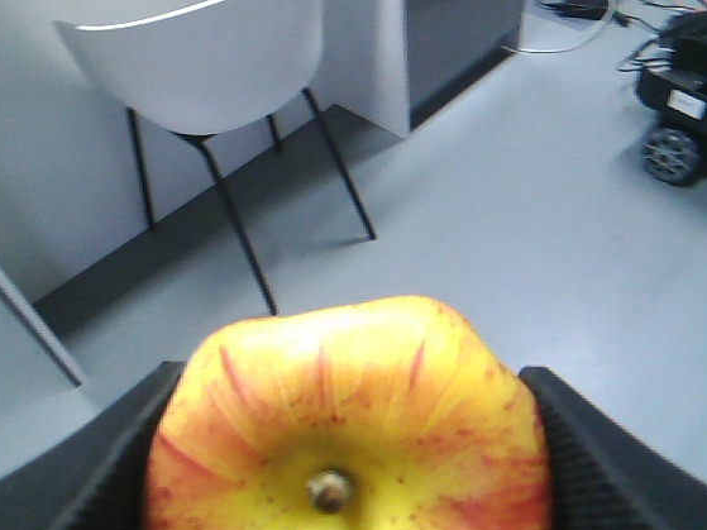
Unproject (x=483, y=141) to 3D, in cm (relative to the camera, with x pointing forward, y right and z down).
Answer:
(191.9, 40.2, -38.4)

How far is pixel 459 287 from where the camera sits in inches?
61.40

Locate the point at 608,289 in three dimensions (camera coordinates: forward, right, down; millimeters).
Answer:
(1516, 618, 58)

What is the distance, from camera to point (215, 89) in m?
1.175

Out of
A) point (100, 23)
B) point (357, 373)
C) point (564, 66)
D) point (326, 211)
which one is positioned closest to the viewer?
point (357, 373)

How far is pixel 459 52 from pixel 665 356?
3.667 feet

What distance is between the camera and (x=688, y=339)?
1406 mm

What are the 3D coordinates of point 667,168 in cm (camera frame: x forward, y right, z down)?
(170.5, 85.6, -26.3)

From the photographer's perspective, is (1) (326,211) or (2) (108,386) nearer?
(2) (108,386)

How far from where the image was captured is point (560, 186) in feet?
5.765

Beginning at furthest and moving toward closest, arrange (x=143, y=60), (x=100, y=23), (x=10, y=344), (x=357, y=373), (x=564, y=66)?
(x=564, y=66)
(x=10, y=344)
(x=100, y=23)
(x=143, y=60)
(x=357, y=373)

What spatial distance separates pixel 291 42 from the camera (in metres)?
1.200

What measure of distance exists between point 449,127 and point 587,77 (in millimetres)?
520

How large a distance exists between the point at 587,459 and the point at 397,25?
68.55 inches

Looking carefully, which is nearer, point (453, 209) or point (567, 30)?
point (453, 209)

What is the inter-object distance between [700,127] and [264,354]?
5.848ft

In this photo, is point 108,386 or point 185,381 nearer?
point 185,381

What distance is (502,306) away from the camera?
1508 millimetres

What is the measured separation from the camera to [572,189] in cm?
175.0

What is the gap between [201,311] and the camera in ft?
5.149

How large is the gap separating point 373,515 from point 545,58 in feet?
7.589

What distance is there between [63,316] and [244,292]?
45.9 cm

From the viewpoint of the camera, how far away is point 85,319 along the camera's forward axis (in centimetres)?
159.0
